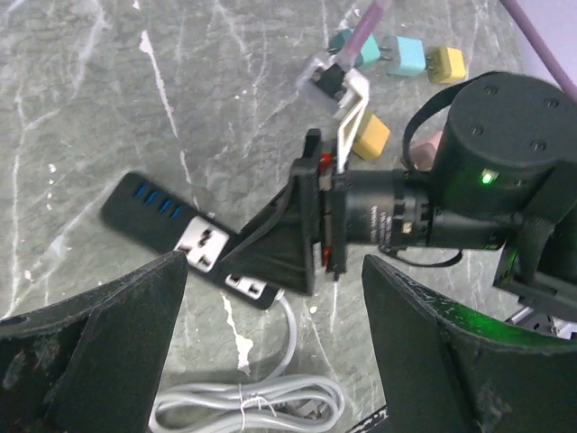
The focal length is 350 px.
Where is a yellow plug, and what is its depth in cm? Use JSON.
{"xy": [373, 134], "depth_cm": 38.8}
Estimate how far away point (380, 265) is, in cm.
13.4
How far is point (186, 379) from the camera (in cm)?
30.1
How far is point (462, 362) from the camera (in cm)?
7.1
